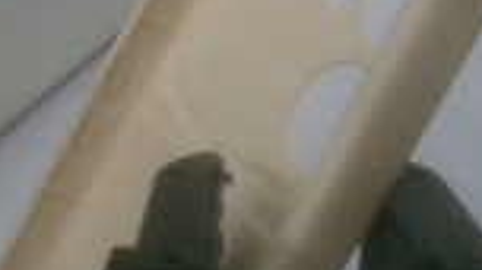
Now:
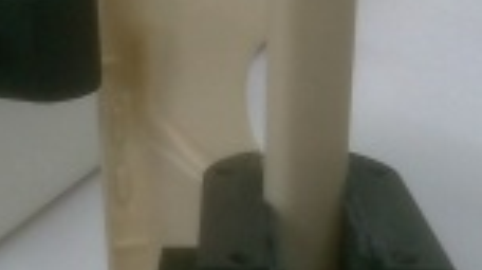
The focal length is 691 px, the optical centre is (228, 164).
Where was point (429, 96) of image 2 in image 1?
hidden
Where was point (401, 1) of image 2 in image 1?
out of view
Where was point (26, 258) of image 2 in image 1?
out of view
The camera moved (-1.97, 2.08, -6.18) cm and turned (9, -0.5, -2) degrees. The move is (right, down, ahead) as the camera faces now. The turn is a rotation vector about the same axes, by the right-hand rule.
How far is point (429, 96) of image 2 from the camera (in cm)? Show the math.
Match in image 1: hidden, so can't triangulate
Depth ≈ 33.5 cm
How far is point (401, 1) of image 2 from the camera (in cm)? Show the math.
Match in image 1: out of view, so can't triangulate
Depth ≈ 40.8 cm
